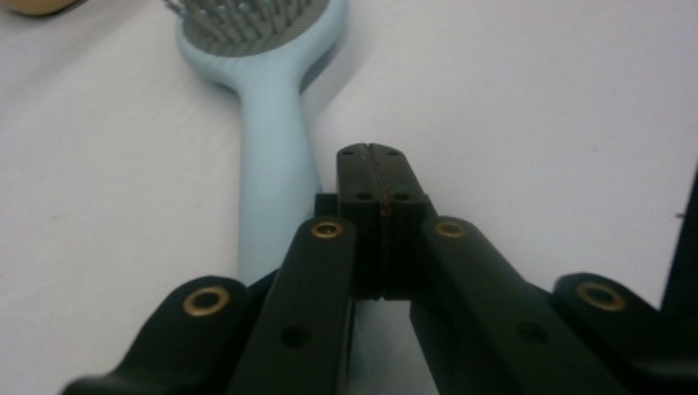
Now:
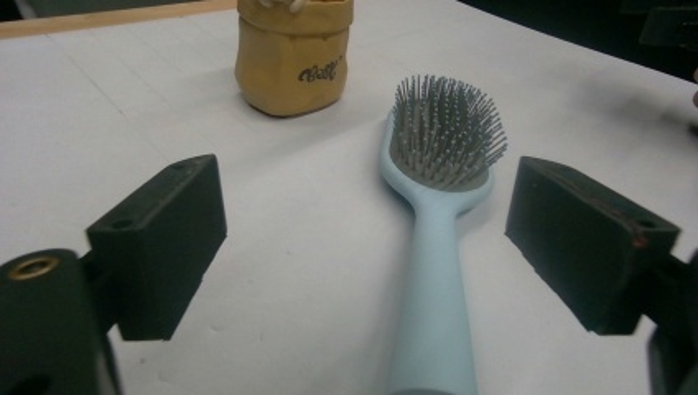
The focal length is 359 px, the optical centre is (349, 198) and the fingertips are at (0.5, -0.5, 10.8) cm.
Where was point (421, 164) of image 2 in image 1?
[223, 25]
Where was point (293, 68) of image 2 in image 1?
out of view
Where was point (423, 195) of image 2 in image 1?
[236, 69]
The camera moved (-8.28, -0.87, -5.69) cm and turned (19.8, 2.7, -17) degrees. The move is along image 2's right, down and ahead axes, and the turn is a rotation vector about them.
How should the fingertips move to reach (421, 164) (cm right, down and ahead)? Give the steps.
Same point in image 1: (223, 25)
Lens distortion: small
Without the rotation = (223, 25) rotated by (-19.8, -2.7, 17) degrees = (253, 130)
Shift in x = 253 − 421 = -168 px
Pixels from centre = 253 − 349 = -96 px
Depth = (focal length × move right − pixels from centre × move ahead) / shift = (359 × (-8.28) − (-96) × (-5.69)) / (-168) = (-2972.52 − 546.24) / (-168) = -3518.76 / (-168) = 20.9 cm
Right of the camera = (x − centre x) × depth / focal length = (421 − 349) × 20.9 / 359 = 4.2 cm
Down from the camera = (y − centre y) × depth / focal length = (164 − 198) × 20.9 / 359 = -2.0 cm
Offset = (right, down, depth) − fingertips = (4.2, -2.0, 20.9) − (0.5, -0.5, 10.8) = (3.7, -1.5, 10.1) cm
Would the fingertips close on that exact spot? no
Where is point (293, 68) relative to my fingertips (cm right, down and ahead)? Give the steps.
Same point in image 1: out of view, so can't triangulate
Depth by eye ≈ 23.6 cm
Right of the camera = (x − centre x) × depth / focal length = (293 − 349) × 23.6 / 359 = -3.7 cm
Down from the camera = (y − centre y) × depth / focal length = (68 − 198) × 23.6 / 359 = -8.5 cm
Offset = (right, down, depth) − fingertips = (-3.7, -8.5, 23.6) − (0.5, -0.5, 10.8) = (-4.2, -8.0, 12.8) cm
Would the fingertips close on that exact spot? no
